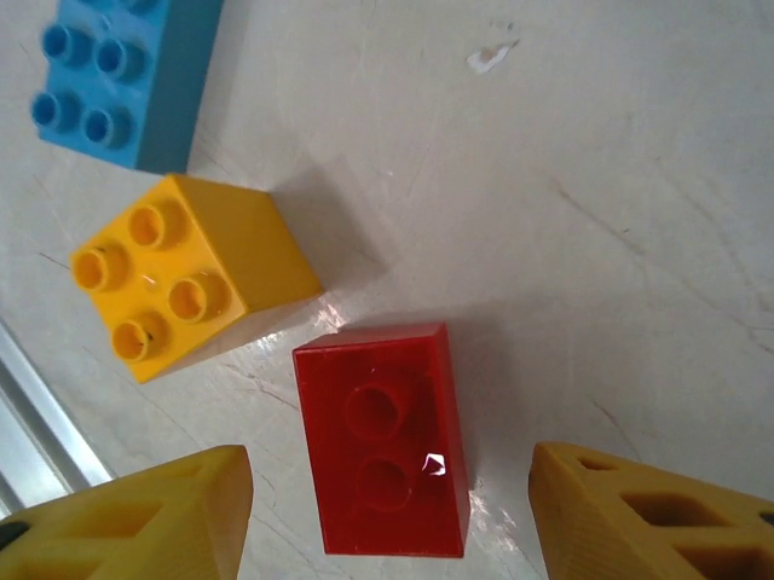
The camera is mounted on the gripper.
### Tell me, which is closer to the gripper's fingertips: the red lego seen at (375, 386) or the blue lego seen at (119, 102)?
The red lego.

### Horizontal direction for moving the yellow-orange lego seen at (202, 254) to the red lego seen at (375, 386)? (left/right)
Right.

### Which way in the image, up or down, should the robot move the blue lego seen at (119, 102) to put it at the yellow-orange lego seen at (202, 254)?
Down.

